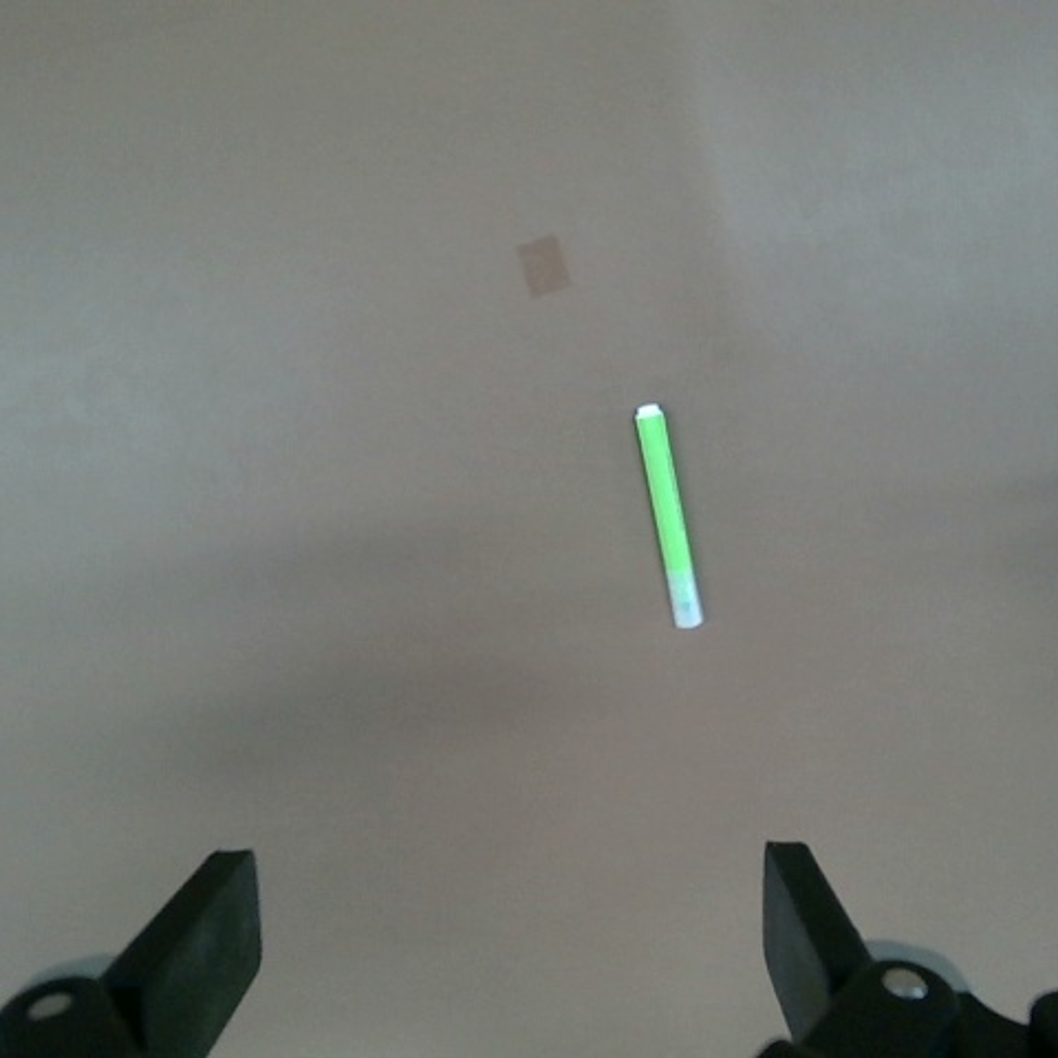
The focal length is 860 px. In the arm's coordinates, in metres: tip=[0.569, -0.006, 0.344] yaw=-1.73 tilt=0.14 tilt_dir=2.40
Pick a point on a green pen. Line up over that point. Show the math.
Green pen: pixel (668, 514)
Going straight down, the gripper lands at: (597, 522)
Offset right in the image ≈ 0.042 m
Offset up in the image ≈ 0.006 m
Image right, in the arm's axes = (cos(yaw), sin(yaw)) = (cos(-1.73), sin(-1.73)) = (-0.159, -0.987)
Image up, in the arm's axes = (-sin(yaw), cos(yaw)) = (0.987, -0.159)
Move = offset right × image right + offset up × image up = 0.042 × (-0.159, -0.987) + 0.006 × (0.987, -0.159) = (-0.001, -0.042) m
Target = tip + move = (0.569, -0.006) + (-0.001, -0.042) = (0.568, -0.048) m
Length of the move = √((-0.001)² + (-0.042)²) = 0.042 m
Lined up before the move (within 0.02 m)? 0.042 ≥ 0.02, so no
